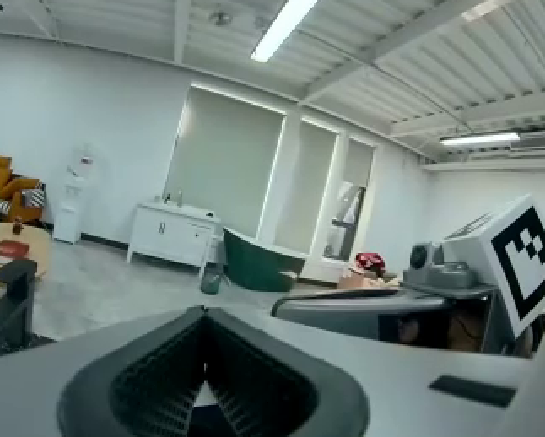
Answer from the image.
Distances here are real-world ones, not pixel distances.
As the crow flies, point (x=29, y=206) to point (x=102, y=282) is 5.0 ft.
Looking at point (x=29, y=206) and point (x=174, y=184), the one further back is point (x=174, y=184).
The straight-line distance between point (x=324, y=199) and point (x=59, y=172) is 13.7 ft.
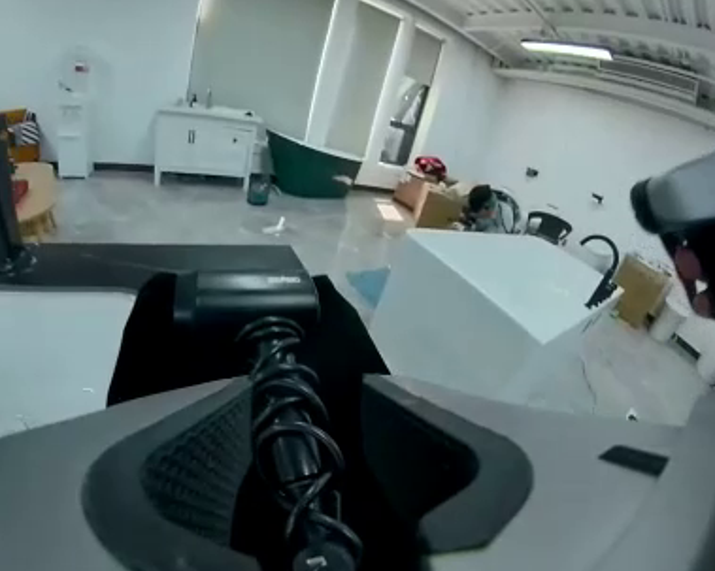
As the crow flies, point (x=578, y=223) to point (x=87, y=23) is 22.2 ft.
Looking at point (x=476, y=176) and point (x=263, y=210), the one further back is point (x=476, y=176).
The straight-line distance between point (x=249, y=85) and point (x=206, y=200) is 5.1 ft.
